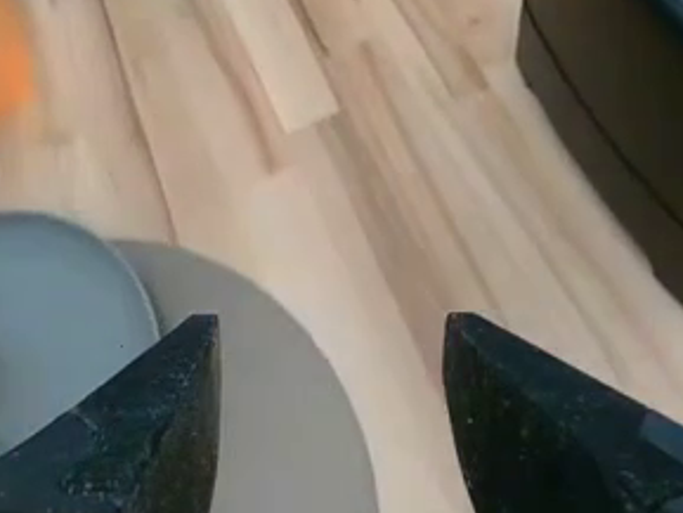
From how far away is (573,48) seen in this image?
429 millimetres

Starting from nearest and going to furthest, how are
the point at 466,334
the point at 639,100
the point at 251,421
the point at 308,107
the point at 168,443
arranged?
the point at 168,443 → the point at 466,334 → the point at 639,100 → the point at 251,421 → the point at 308,107

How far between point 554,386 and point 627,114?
355mm

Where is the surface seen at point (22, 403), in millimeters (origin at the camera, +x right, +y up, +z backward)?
(-199, -91, -462)

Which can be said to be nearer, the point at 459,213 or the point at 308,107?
the point at 459,213

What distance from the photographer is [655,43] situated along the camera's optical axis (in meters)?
0.352

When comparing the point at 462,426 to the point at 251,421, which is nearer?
the point at 462,426

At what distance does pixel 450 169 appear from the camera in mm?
497

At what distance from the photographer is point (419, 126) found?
0.514m

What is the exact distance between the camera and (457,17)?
0.550 m

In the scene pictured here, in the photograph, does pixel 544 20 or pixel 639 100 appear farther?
pixel 544 20

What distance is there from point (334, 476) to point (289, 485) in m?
0.025

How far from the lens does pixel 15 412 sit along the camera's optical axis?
1.511 feet

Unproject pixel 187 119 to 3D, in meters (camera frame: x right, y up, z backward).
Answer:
(-0.114, 0.101, -0.547)

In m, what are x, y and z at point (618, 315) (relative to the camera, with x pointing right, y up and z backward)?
(0.152, -0.032, -0.441)

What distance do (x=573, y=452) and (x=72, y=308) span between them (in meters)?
0.459

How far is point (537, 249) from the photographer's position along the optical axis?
0.464m

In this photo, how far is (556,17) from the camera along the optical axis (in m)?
0.434

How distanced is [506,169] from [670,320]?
0.424ft

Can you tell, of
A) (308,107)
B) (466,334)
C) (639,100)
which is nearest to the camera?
(466,334)

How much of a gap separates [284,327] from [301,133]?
142 mm

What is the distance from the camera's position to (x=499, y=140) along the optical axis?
0.500m

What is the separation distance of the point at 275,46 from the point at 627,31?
27.4cm
